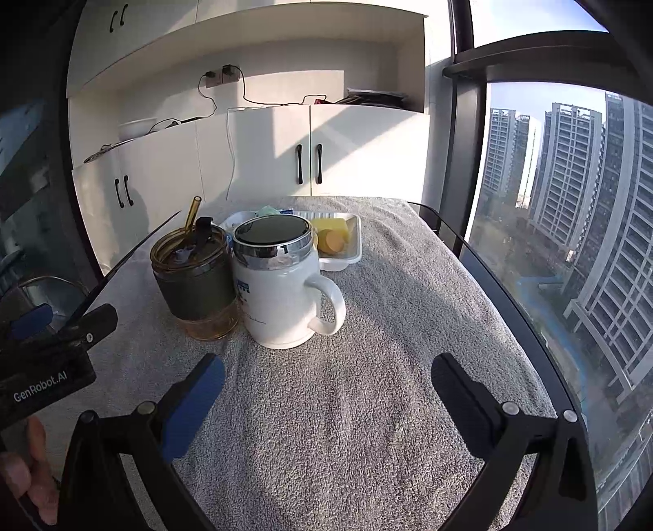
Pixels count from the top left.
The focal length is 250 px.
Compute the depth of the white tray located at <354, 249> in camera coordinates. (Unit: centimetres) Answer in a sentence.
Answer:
In this image, the depth of the white tray located at <354, 249> is roughly 38.1 cm.
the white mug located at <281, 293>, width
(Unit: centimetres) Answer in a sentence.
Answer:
The span of the white mug located at <281, 293> from edge to edge is 8.1 cm.
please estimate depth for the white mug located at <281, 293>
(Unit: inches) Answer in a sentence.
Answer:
In this image, the depth of the white mug located at <281, 293> is roughly 8.5 in.
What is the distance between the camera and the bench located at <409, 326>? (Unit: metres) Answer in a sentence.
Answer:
The bench located at <409, 326> appears at a camera distance of 0.284 m.
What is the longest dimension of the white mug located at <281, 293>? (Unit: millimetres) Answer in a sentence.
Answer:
Physically, the white mug located at <281, 293> is about 138 mm in length.
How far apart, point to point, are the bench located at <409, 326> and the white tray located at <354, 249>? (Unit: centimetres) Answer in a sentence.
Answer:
Measured point to point, the bench located at <409, 326> and the white tray located at <354, 249> are 15.3 cm apart.
